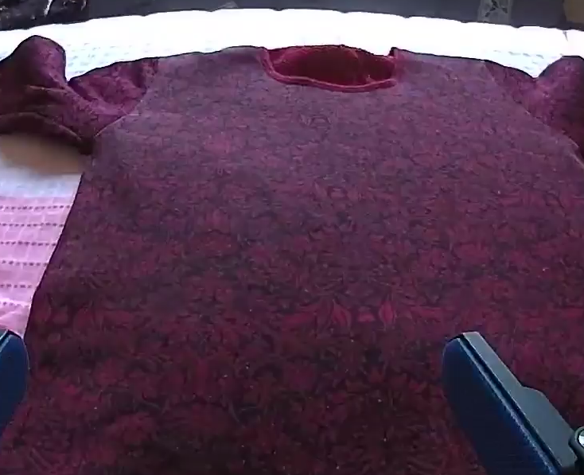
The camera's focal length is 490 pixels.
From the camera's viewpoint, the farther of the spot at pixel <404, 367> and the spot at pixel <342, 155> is the spot at pixel <342, 155>.
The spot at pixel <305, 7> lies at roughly 136.5 cm from the camera.
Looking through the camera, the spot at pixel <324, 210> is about 33.8 cm away.
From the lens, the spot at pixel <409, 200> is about 34.5 cm away.
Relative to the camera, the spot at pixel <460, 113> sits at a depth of 44.3 cm.
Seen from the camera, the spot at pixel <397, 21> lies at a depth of 70.9 cm.
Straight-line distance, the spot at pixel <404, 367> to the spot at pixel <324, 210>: 13.6 cm.
